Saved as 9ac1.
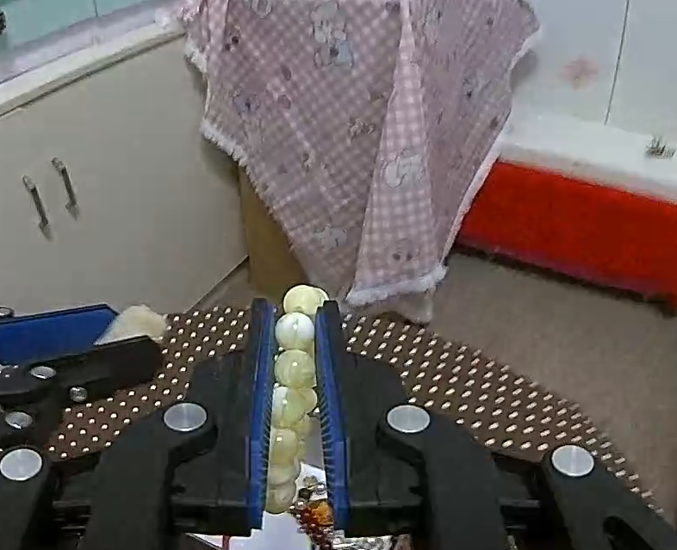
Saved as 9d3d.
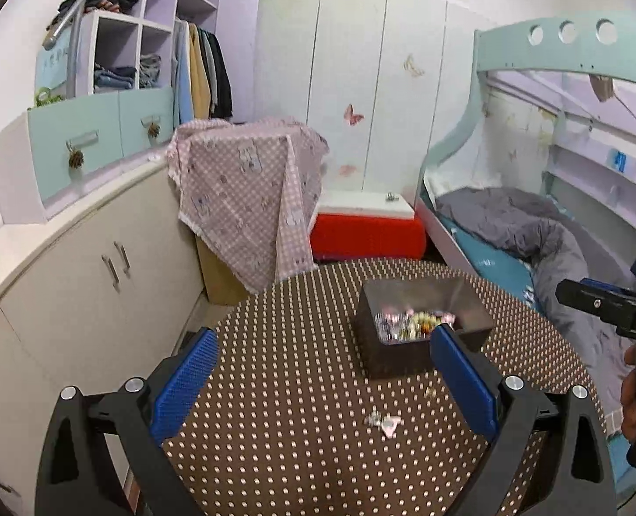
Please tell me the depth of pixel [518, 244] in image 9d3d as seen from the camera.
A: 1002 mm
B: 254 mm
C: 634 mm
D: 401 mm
A
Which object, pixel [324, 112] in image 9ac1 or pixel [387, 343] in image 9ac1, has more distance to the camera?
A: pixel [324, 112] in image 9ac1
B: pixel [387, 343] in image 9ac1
A
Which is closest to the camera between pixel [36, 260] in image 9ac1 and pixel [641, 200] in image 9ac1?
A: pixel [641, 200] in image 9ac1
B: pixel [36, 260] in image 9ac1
B
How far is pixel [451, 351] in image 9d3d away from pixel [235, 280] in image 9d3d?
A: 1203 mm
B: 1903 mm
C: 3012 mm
A
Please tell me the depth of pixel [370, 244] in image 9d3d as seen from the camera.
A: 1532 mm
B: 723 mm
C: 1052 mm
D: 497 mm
A
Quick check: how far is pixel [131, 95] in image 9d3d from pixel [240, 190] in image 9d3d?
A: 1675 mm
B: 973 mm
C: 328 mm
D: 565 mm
D
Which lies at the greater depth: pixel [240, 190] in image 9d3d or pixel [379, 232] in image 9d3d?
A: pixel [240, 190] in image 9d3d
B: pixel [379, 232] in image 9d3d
B
